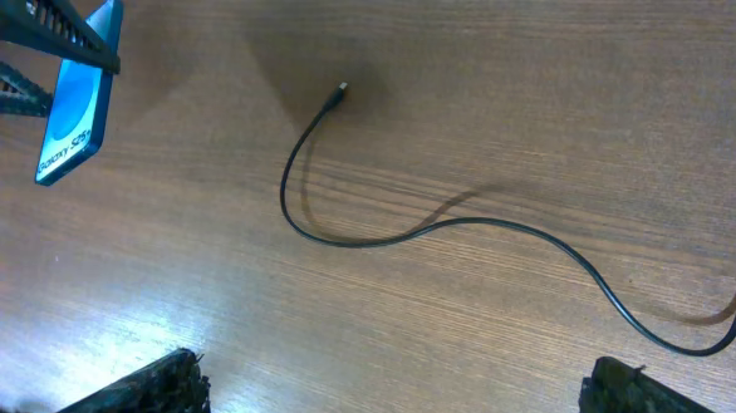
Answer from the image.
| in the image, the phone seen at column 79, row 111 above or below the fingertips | Above. |
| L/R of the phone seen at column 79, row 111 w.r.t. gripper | Left. |
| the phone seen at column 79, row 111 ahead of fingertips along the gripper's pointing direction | 9.2 in. |
